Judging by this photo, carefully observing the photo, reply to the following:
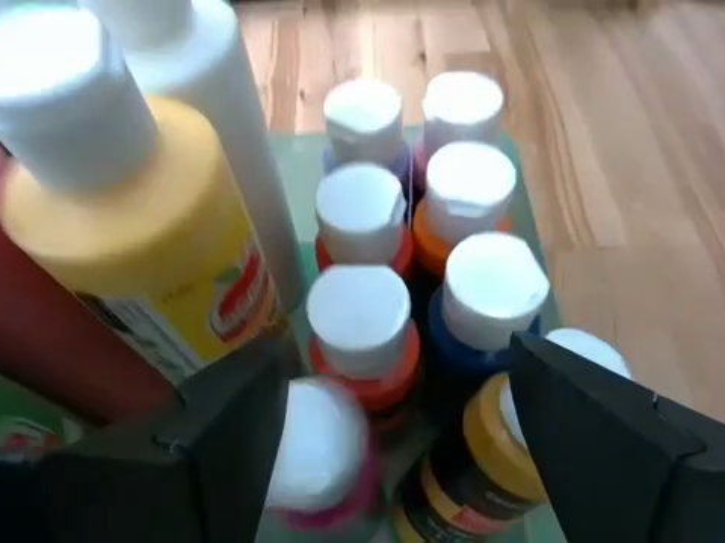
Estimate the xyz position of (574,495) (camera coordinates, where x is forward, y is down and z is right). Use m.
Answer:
(0.081, 0.037, 0.035)

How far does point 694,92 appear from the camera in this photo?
0.306 m

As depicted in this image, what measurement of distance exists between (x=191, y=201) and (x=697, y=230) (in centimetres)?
25.6

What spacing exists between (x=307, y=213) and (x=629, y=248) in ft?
0.554

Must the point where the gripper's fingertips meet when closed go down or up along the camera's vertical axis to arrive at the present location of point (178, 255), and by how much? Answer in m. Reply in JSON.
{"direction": "up", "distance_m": 0.023}

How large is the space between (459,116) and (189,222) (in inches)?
3.82

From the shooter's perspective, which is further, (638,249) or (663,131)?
(663,131)

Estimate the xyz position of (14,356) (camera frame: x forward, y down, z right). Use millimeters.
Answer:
(121, 21, -88)

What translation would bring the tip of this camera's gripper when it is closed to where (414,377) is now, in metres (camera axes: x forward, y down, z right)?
(0.040, 0.013, 0.007)

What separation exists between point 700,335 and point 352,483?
190 millimetres

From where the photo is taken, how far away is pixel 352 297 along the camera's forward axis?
4.98 inches

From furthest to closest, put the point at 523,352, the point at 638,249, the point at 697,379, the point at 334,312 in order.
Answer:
1. the point at 638,249
2. the point at 697,379
3. the point at 334,312
4. the point at 523,352

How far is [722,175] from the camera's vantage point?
0.269m

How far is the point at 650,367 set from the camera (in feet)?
0.706

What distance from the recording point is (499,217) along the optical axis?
0.148 meters

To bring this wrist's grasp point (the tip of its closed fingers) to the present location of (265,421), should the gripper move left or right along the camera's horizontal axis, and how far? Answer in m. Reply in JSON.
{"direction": "left", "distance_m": 0.026}

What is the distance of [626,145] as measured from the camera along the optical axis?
286 millimetres

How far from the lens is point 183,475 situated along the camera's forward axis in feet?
0.180

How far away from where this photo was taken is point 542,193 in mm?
271

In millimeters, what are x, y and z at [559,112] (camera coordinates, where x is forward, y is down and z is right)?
(304, -99, 122)

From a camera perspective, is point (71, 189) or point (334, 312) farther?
point (334, 312)

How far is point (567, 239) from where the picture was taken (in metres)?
0.254

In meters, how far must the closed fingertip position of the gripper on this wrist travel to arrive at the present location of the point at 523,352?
0.026

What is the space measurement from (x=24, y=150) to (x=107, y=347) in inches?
2.82

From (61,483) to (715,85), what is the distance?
15.34 inches

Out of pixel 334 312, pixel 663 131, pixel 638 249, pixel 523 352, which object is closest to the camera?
pixel 523 352

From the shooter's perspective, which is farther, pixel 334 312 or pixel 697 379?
pixel 697 379
